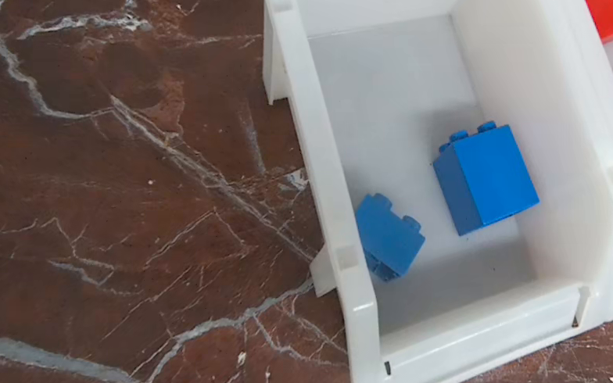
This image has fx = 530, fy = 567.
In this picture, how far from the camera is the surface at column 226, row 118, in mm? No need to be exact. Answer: 265 millimeters
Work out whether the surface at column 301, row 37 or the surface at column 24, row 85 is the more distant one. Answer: the surface at column 24, row 85
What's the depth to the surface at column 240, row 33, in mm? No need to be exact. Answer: 276 millimeters
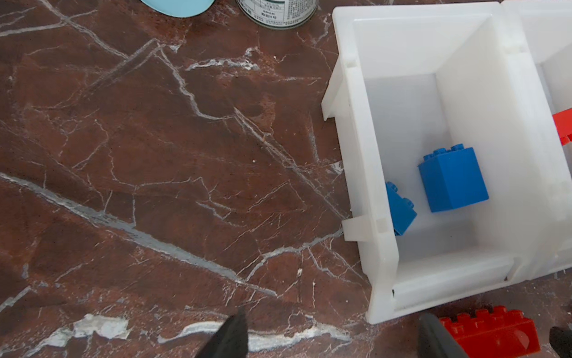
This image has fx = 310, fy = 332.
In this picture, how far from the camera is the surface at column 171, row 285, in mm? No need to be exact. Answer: 226 millimeters
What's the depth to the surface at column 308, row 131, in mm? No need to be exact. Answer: 247 millimeters
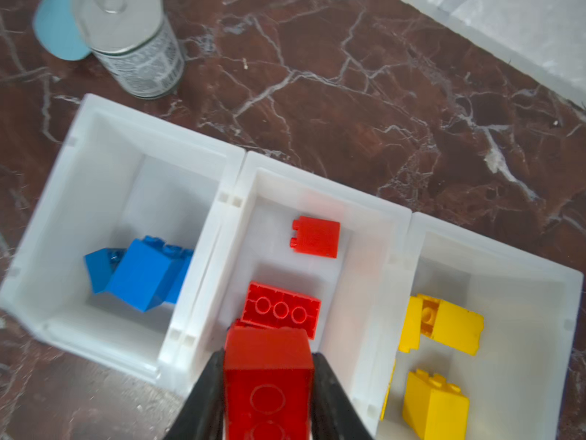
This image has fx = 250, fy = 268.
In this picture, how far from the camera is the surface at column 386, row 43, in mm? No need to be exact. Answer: 288 millimeters
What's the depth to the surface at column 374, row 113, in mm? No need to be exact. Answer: 276 millimeters
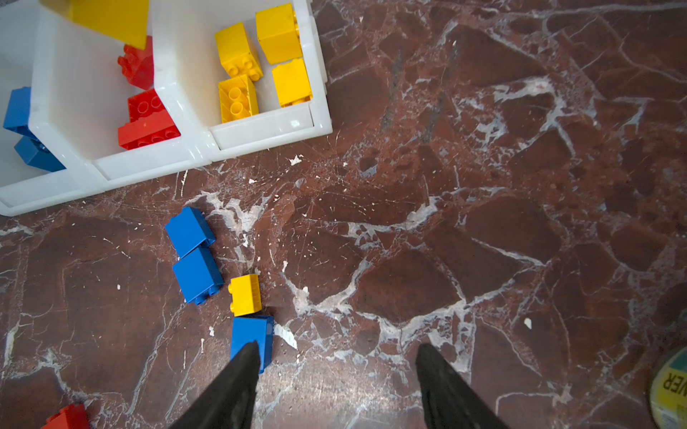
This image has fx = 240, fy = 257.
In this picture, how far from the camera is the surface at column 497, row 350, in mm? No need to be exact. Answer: 194 millimeters
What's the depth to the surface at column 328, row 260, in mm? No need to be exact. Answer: 227 millimeters
